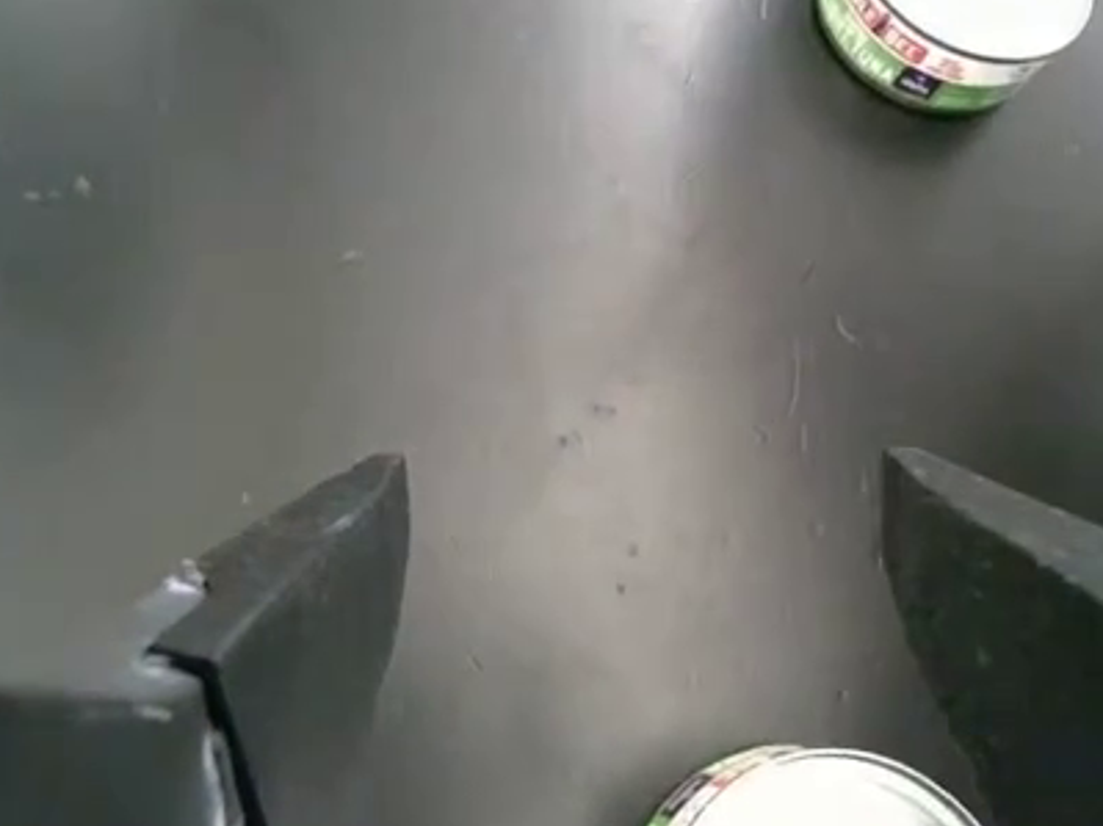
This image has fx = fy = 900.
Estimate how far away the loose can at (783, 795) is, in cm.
19.9
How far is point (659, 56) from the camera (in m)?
0.304
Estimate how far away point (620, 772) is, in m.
0.218
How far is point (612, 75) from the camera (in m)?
0.298
